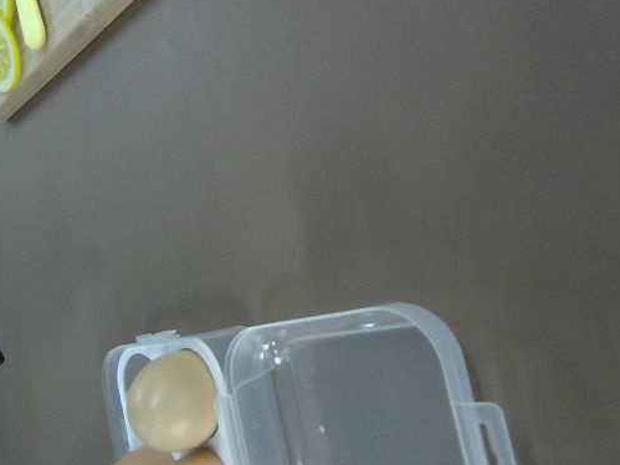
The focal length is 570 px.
Question: In this image, which is closer: the box at <132, 362> or the point at <542, 199>?
A) the box at <132, 362>
B) the point at <542, 199>
Answer: B

Question: How far off is the point at <56, 165> from whoever took this picture?
A) 3.206 meters
B) 0.410 meters
C) 0.814 meters
D) 1.615 meters
Answer: B

Question: is the point at <147, 131> further away than 0.2 meters from cam
A) No
B) Yes
Answer: B

Question: How far into the scene is the point at <62, 377>, counting from the camera?
A) 0.753 meters
B) 0.435 meters
Answer: B

